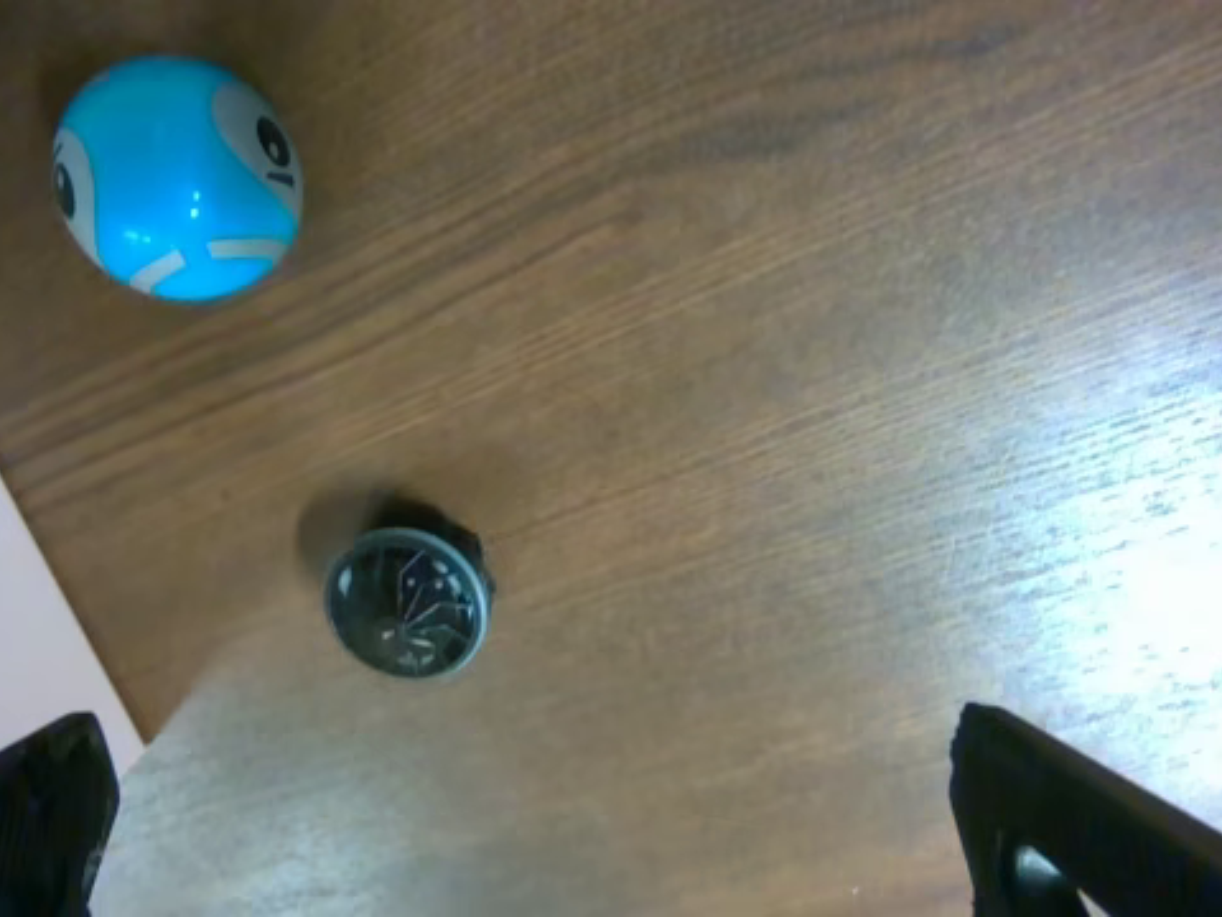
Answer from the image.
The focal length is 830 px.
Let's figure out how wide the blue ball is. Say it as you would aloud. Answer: Fifty-eight millimetres
